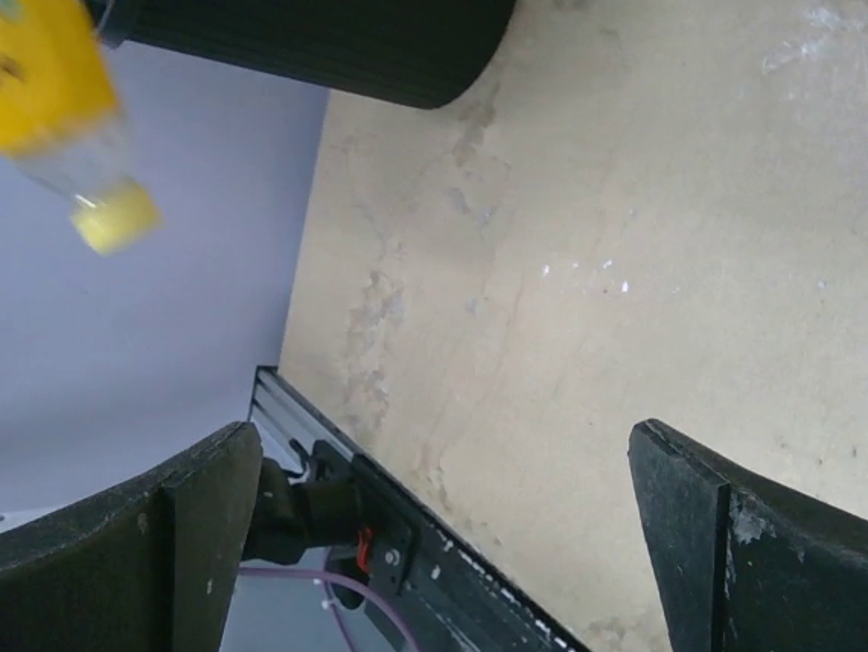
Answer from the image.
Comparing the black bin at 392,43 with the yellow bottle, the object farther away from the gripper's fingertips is the black bin.
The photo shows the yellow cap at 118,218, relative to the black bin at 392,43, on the left.
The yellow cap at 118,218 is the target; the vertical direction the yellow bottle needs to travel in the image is down.
